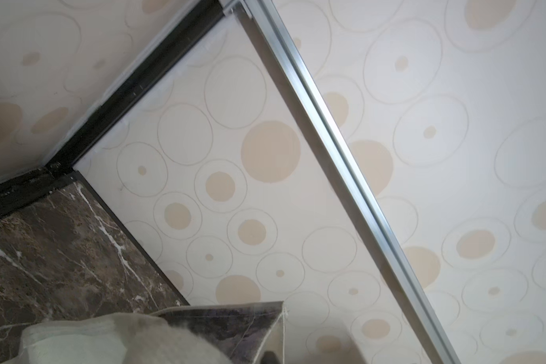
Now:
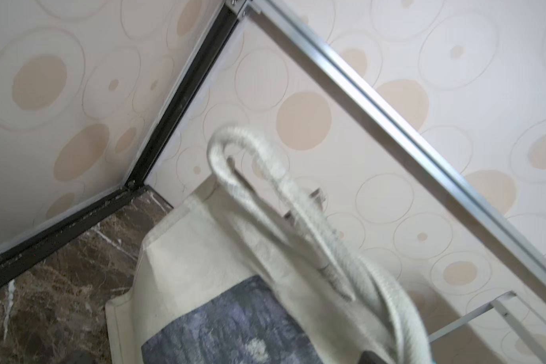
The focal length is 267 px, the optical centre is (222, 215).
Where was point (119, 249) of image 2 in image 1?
[15, 267]
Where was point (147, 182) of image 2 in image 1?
[78, 167]
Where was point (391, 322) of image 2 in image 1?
out of view
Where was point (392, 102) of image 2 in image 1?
[361, 161]
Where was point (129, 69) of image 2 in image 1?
[61, 42]
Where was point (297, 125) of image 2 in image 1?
[263, 155]
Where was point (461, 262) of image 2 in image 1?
[379, 320]
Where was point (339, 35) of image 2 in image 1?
[328, 74]
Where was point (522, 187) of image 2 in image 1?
[444, 269]
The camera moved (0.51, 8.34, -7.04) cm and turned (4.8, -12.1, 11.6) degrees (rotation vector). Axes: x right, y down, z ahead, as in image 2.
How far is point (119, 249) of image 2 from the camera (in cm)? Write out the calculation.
Same point in image 1: (15, 267)
Lens distortion: small
Corrected for the turn = (15, 267) rotated by (-4.8, 12.1, -11.6) degrees = (104, 314)
Parallax in y = 314 - 249 = 65 px
Pixels from centre = 314 - 215 = 99 px
Depth = (focal length * move down - pixels from centre * move ahead) / parallax = (267 * 8.34 - 99 * (-7.04)) / 65 = (2226.78 - (-696.96)) / 65 = 2923.74 / 65 = 45.0 cm
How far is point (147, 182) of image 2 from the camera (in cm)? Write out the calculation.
Same point in image 1: (78, 167)
Lens distortion: small
Corrected for the turn = (78, 167) rotated by (-4.8, 12.1, -11.6) degrees = (141, 215)
Parallax in y = 215 - 182 = 33 px
Pixels from centre = 215 - 215 = 0 px
Depth = (focal length * move down - pixels from centre * move ahead) / parallax = (267 * 8.34 - 0 * (-7.04)) / 33 = (2226.78 - 0) / 33 = 2226.78 / 33 = 67.5 cm
